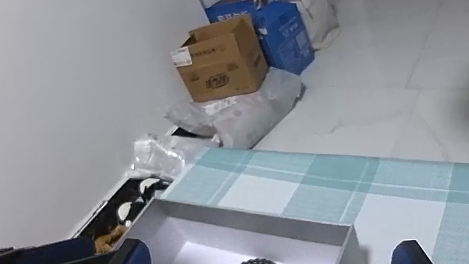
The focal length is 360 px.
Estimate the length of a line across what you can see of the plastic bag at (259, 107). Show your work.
Actual size ≈ 40.8 cm
Edge pixels: (193, 132), (301, 93)
Size in the image = √((301 - 193)² + (132 - 93)²) = 115 px
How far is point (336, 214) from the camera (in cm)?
30.5
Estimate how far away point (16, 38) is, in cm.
81.5
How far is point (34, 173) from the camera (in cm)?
91.4
